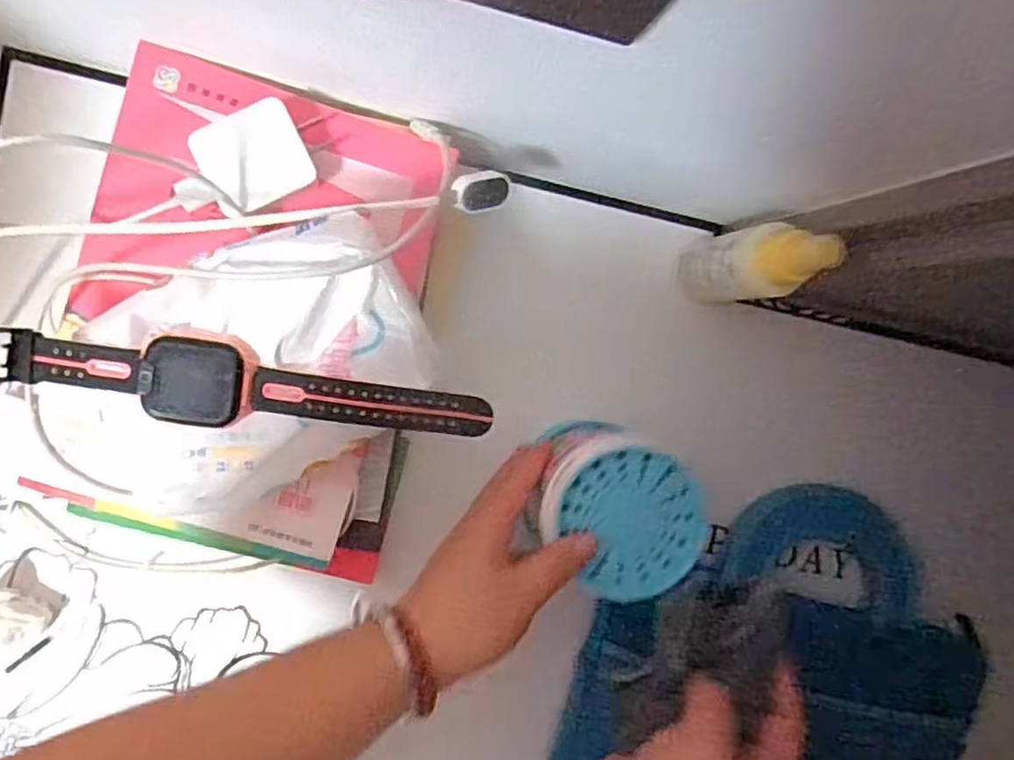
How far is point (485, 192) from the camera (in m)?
0.318
